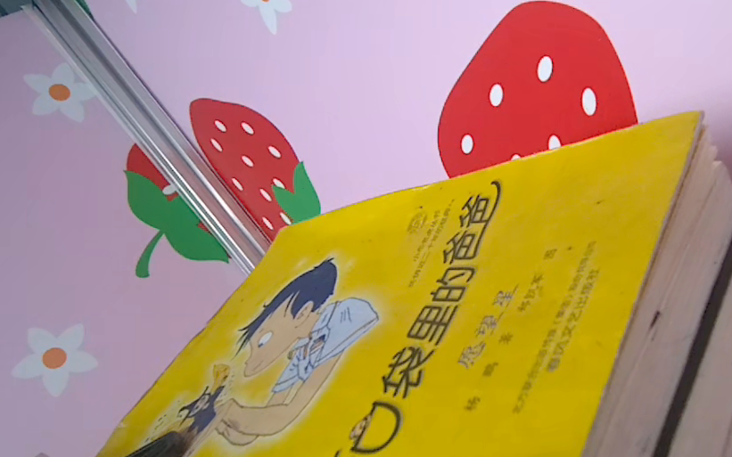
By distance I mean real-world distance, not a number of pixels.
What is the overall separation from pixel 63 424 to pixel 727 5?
2.097ft

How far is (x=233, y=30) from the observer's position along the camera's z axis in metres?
0.56

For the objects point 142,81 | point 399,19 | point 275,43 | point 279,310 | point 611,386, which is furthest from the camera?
point 142,81

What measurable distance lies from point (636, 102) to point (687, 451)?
246mm

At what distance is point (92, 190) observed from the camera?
2.314ft

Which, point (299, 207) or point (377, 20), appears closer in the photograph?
point (377, 20)

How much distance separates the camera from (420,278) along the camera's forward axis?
0.17 m

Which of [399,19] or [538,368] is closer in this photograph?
[538,368]

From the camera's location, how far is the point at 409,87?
1.430 ft

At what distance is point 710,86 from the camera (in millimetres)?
271

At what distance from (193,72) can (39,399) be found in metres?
0.32

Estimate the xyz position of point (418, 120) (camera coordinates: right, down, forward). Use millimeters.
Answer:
(42, -74, 446)

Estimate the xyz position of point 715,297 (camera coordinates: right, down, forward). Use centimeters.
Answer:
(7.7, 1.4, 11.9)

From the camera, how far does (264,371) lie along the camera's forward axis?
191 millimetres

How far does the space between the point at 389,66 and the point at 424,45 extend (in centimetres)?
4.2

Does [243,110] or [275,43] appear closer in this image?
[275,43]

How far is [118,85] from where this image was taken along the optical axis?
72.4cm

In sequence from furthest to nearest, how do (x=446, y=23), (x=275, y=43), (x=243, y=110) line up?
(x=243, y=110)
(x=275, y=43)
(x=446, y=23)

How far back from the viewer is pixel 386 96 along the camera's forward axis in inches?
18.06

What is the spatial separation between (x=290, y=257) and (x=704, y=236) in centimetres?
16.4

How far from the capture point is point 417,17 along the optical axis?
39.5 cm

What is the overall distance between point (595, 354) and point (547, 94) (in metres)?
0.27

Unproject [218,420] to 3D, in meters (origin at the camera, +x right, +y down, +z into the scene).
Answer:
(-0.040, 0.052, 0.185)
